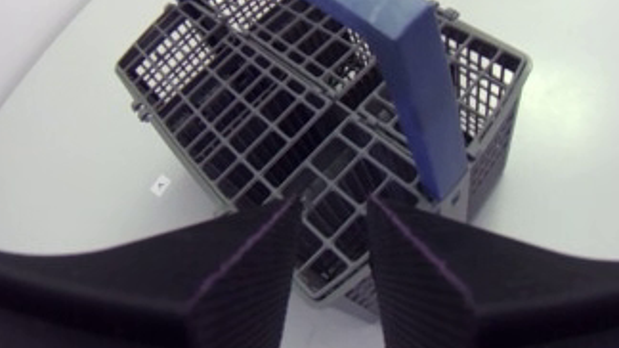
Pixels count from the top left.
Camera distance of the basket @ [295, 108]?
21.2 centimetres
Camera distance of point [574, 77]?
29.1 centimetres
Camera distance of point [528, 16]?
32.7 centimetres
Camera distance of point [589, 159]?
26.3 centimetres
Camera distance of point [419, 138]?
13.9 centimetres
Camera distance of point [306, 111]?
21.3 centimetres
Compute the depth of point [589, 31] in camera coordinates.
30.1 centimetres
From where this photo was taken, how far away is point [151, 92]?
25.1 centimetres
